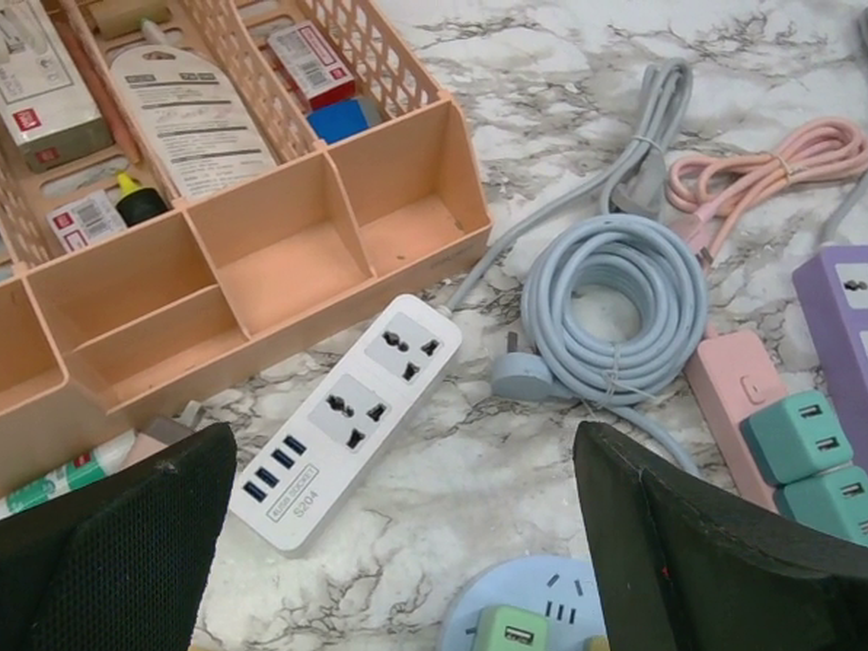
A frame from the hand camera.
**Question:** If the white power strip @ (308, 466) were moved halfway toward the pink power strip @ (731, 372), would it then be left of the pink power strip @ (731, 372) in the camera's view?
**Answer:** Yes.

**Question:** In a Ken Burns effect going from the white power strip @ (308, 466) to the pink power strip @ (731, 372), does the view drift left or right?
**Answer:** Right.

